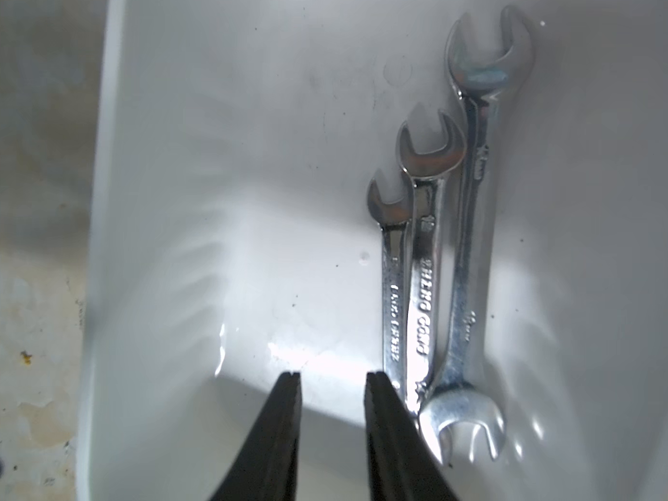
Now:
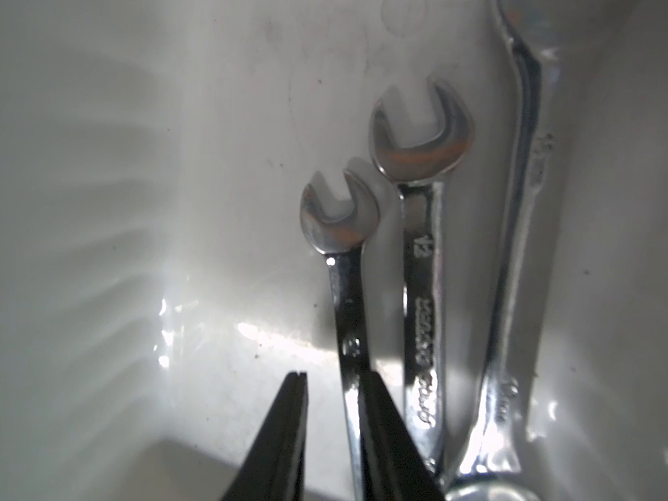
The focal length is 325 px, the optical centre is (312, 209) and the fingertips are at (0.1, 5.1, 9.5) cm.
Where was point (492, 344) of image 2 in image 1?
[460, 289]
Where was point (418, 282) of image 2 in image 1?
[423, 248]
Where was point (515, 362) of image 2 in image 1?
[475, 301]
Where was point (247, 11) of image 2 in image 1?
[298, 71]
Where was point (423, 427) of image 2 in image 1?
[420, 355]
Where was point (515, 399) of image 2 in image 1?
[474, 326]
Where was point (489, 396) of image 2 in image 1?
[458, 329]
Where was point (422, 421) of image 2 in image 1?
[419, 352]
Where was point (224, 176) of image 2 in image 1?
[280, 175]
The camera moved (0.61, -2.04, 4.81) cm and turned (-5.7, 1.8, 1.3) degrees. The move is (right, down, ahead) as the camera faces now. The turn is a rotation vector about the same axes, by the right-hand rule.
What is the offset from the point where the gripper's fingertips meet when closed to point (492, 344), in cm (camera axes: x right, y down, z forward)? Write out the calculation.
Same point in image 1: (460, 289)
Lens distortion: small
Corrected for the turn = (460, 289) rotated by (5.7, -1.8, -1.3) degrees = (447, 251)
Parallax in y = 251 − 344 = -93 px
Pixels from centre = 251 − 209 = 42 px
Depth = (focal length × move down − pixels from centre × move ahead) ÷ parallax = (325 × (-2.04) − 42 × 4.81) ÷ (-93) = (-663 − 202.02) ÷ (-93) = -865.02 ÷ (-93) = 9.3 cm
Right of the camera ≈ 5.1 cm
Down from the camera ≈ 3.6 cm
Offset = (right, down, depth) − fingertips = (5.1, 3.6, 9.3) − (0.1, 5.1, 9.5) = (5.0, -1.5, -0.2) cm
Would the fingertips close on that exact spot? no
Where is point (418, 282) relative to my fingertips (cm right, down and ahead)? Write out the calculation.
Same point in image 1: (423, 248)
Lens distortion: small
Corrected for the turn = (423, 248) rotated by (5.7, -1.8, -1.3) degrees = (412, 213)
Parallax in y = 213 − 282 = -69 px
Pixels from centre = 213 − 209 = 4 px
Depth = (focal length × move down − pixels from centre × move ahead) ÷ parallax = (325 × (-2.04) − 4 × 4.81) ÷ (-69) = (-663 − 19.24) ÷ (-69) = -682.24 ÷ (-69) = 9.9 cm
Right of the camera = (x − centre x) × depth ÷ focal length = (418 − 312) × 9.9 ÷ 325 = 3.2 cm
Down from the camera = (y − centre y) × depth ÷ focal length = (282 − 209) × 9.9 ÷ 325 = 2.2 cm
Offset = (right, down, depth) − fingertips = (3.2, 2.2, 9.9) − (0.1, 5.1, 9.5) = (3.1, -2.9, 0.4) cm
Would the fingertips close on that exact spot? no
